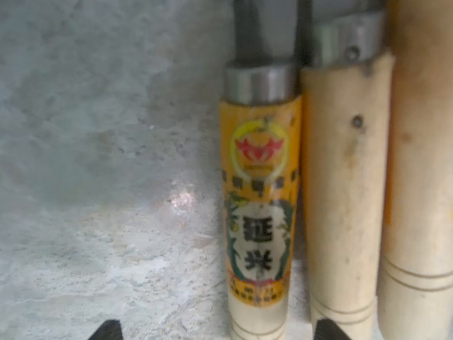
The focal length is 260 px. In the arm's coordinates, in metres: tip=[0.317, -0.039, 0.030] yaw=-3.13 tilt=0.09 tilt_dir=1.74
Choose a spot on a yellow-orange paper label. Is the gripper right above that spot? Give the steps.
Yellow-orange paper label: pixel (258, 203)
Going straight down, the gripper lands at: (216, 276)
Error right in the image ≈ 0.012 m
Error up in the image ≈ 0.052 m
Image right, in the arm's axes = (cos(yaw), sin(yaw)) = (cos(-3.13), sin(-3.13)) = (-1.000, -0.012)
Image up, in the arm's axes = (-sin(yaw), cos(yaw)) = (0.012, -1.000)
Move = error right × image right + error up × image up = 0.012 × (-1.000, -0.012) + 0.052 × (0.012, -1.000) = (-0.011, -0.052) m
New position = tip + move = (0.317, -0.039) + (-0.011, -0.052) = (0.306, -0.091) m
Distance to move = √((-0.011)² + (-0.052)²) = 0.053 m
Lined up (within 0.02 m)? 0.053 ≥ 0.02, so no
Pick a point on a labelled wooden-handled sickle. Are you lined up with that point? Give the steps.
Labelled wooden-handled sickle: pixel (258, 226)
Going straight down, the gripper lands at: (216, 276)
Error right in the image ≈ 0.012 m
Error up in the image ≈ 0.045 m
Image right, in the arm's axes = (cos(yaw), sin(yaw)) = (cos(-3.13), sin(-3.13)) = (-1.000, -0.012)
Image up, in the arm's axes = (-sin(yaw), cos(yaw)) = (0.012, -1.000)
Move = error right × image right + error up × image up = 0.012 × (-1.000, -0.012) + 0.045 × (0.012, -1.000) = (-0.011, -0.045) m
New position = tip + move = (0.317, -0.039) + (-0.011, -0.045) = (0.306, -0.084) m
Distance to move = √((-0.011)² + (-0.045)²) = 0.046 m
Lined up (within 0.02 m)? 0.046 ≥ 0.02, so no
